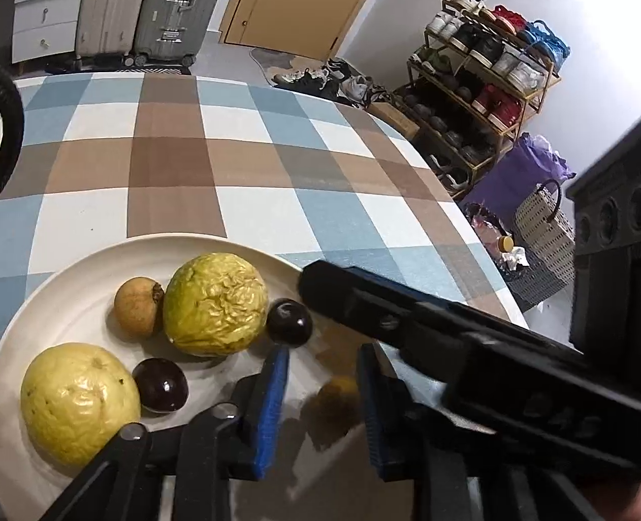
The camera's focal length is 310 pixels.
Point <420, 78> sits 1.469 meters from the camera.
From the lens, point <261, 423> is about 0.072 meters away.
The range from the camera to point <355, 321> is 0.105 meters.
